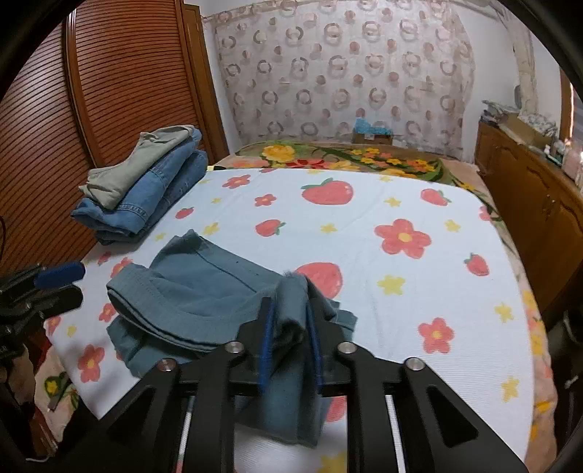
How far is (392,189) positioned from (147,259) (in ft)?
1.167

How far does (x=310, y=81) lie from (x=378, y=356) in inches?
77.18

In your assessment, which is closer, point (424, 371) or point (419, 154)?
point (424, 371)

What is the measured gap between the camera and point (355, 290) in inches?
7.45

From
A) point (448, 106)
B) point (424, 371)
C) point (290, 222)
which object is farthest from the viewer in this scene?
point (448, 106)

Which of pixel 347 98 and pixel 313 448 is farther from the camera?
pixel 347 98

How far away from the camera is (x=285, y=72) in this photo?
1.455 meters

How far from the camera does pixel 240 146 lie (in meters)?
2.079

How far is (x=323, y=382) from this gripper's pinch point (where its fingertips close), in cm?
6.6

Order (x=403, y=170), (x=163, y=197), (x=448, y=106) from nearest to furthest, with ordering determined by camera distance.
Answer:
(x=163, y=197)
(x=403, y=170)
(x=448, y=106)

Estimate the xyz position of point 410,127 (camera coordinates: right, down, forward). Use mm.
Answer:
(973, -984, 1420)

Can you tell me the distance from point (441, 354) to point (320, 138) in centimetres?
197.7

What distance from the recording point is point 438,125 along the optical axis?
4.246 ft

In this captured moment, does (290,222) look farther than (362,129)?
No

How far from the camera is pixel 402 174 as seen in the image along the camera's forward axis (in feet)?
2.828

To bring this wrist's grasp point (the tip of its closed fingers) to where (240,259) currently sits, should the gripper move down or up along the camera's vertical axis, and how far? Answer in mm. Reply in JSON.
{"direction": "up", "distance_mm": 30}

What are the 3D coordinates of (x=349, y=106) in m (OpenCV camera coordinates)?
(0.501, -1.165, 1.516)

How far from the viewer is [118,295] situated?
12.9cm

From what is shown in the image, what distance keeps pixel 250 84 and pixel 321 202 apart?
194.8 centimetres

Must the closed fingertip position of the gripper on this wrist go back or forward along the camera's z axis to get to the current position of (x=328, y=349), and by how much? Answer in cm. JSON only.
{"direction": "back", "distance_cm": 5.1}

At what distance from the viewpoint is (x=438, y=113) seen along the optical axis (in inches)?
48.59

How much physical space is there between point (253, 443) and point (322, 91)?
2.002 metres

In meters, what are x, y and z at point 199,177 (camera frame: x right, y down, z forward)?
(-0.162, -0.141, 0.392)

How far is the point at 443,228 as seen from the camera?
0.239 m

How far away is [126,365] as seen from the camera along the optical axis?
0.481ft

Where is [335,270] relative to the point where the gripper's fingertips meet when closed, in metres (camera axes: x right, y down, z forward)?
(0.044, -0.021, 0.080)

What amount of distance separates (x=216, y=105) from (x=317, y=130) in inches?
37.51
